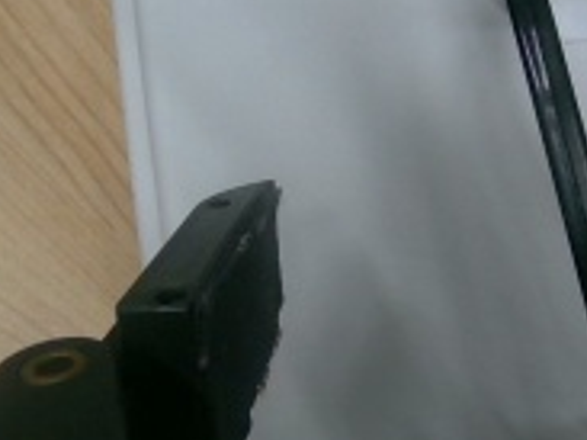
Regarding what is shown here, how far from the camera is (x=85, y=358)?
2.89 inches

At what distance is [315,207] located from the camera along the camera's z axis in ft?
0.474

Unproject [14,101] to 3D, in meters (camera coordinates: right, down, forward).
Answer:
(-0.062, -0.027, 0.166)

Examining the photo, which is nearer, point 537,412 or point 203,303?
point 203,303

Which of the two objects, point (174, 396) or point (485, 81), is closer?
point (174, 396)

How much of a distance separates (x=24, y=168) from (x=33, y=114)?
1.3 centimetres

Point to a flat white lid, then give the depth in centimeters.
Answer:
[357, 62], 15.2 centimeters

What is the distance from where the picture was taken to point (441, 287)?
14.2 cm

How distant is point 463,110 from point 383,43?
0.023 meters

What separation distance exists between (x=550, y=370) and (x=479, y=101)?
0.061 metres

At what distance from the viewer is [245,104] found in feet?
0.486

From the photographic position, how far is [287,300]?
140 mm

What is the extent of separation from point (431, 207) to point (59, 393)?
0.094 m

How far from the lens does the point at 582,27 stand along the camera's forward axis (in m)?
0.160

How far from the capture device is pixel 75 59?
170mm

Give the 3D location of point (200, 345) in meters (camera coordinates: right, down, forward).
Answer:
(-0.009, 0.013, 0.074)

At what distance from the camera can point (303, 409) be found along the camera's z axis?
0.135 m

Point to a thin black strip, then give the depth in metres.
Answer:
[566, 175], 0.112 metres
